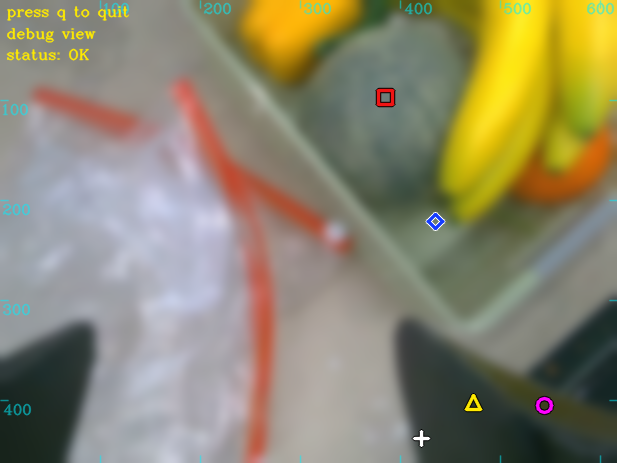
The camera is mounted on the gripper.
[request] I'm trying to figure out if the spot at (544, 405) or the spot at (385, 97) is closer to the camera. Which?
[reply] the spot at (544, 405)
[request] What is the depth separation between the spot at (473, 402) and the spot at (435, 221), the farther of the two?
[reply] about 31.7 centimeters
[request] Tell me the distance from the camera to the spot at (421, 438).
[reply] about 12.7 centimeters
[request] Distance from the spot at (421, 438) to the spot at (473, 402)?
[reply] about 3.8 centimeters
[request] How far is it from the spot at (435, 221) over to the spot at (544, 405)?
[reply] about 33.5 centimeters
